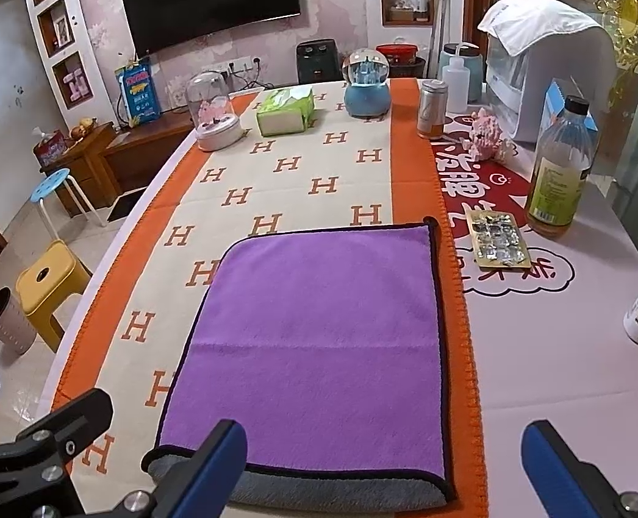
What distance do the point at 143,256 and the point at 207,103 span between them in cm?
36.7

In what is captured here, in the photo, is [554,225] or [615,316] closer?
[615,316]

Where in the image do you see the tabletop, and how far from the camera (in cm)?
(566, 339), 33.6 cm

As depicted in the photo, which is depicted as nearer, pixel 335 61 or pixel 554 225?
pixel 554 225

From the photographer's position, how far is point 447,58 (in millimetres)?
749

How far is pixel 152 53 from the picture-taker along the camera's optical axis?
6.607ft

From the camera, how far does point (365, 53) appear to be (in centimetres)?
70.2

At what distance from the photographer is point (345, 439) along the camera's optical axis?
30.6 centimetres

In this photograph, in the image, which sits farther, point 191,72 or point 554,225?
point 191,72

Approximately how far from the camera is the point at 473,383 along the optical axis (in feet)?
1.060

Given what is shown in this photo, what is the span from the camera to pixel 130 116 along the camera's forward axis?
7.357 feet

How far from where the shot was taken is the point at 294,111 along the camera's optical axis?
2.400 feet

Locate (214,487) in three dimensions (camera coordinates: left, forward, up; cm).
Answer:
(3.2, 8.6, -6.1)

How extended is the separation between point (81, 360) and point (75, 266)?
0.944 meters

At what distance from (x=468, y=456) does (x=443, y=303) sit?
17.4 cm

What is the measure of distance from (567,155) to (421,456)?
15.24 inches

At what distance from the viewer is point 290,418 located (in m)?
0.330

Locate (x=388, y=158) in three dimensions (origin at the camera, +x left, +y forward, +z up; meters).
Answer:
(-0.118, 0.639, 0.181)
